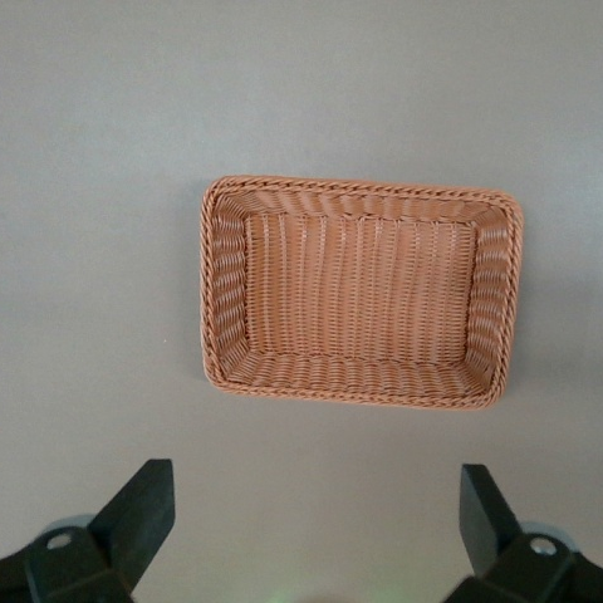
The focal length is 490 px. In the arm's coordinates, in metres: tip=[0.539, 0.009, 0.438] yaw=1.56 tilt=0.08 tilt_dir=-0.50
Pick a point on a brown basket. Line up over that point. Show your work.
Brown basket: at (351, 292)
Spot straight below the gripper: (353, 301)
Offset right in the picture ≈ -0.002 m
Offset up in the picture ≈ 0.012 m
Picture right, in the arm's axes = (cos(yaw), sin(yaw)) = (cos(1.56), sin(1.56)) = (0.011, 1.000)
Picture up, in the arm's axes = (-sin(yaw), cos(yaw)) = (-1.000, 0.011)
Move = offset right · picture right + offset up · picture up = -0.002 · (0.011, 1.000) + 0.012 · (-1.000, 0.011) = (-0.012, -0.002) m
New position = tip + move = (0.539, 0.009) + (-0.012, -0.002) = (0.527, 0.007) m
Distance to move = √((-0.012)² + (-0.002)²) = 0.012 m
Lined up before the move (within 0.02 m)? 0.012 < 0.02, so yes
